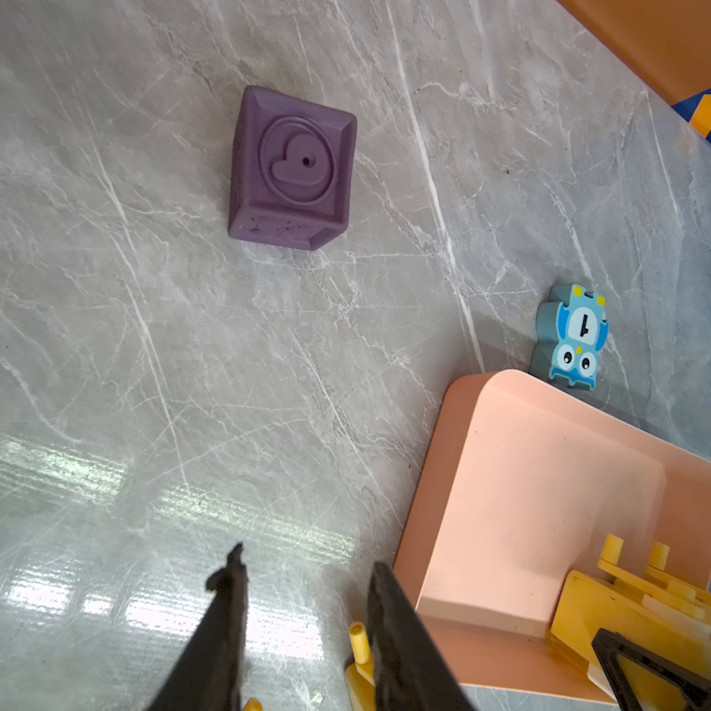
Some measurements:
Prompt: Between the seemingly pink tray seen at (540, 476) and the dark purple cube, which lies closer to the gripper fingers?
Response: the dark purple cube

Prompt: Operator question: is the small blue cartoon-faced toy on the right of the gripper? (yes/no)
Response: yes

Prompt: How much more forward travel do the fingers need to be level with the small blue cartoon-faced toy? No need to be exact.
Response: 22 cm

